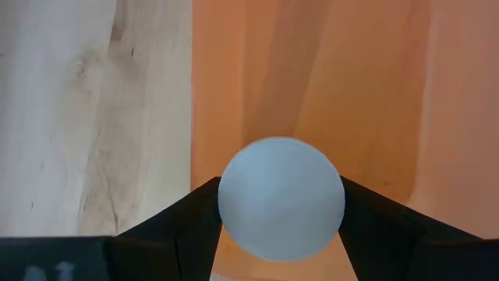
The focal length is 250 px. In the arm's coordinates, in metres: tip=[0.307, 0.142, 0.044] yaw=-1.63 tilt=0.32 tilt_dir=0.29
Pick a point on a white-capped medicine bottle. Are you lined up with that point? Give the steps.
White-capped medicine bottle: at (281, 197)
Spot straight below the gripper: (275, 187)
Gap right in the picture: about 0.003 m
Gap up in the picture: about 0.001 m
Picture right, in the arm's axes = (cos(yaw), sin(yaw)) = (cos(-1.63), sin(-1.63)) = (-0.059, -0.998)
Picture up, in the arm's axes = (-sin(yaw), cos(yaw)) = (0.998, -0.059)
Move = gap right * picture right + gap up * picture up = 0.003 * (-0.059, -0.998) + 0.001 * (0.998, -0.059) = (0.001, -0.003) m
Goal = tip + move = (0.307, 0.142) + (0.001, -0.003) = (0.308, 0.139) m
Distance to move = sqrt(0.001^2 + (-0.003)^2) = 0.003 m
Lined up (within 0.02 m)? 0.003 < 0.02, so yes
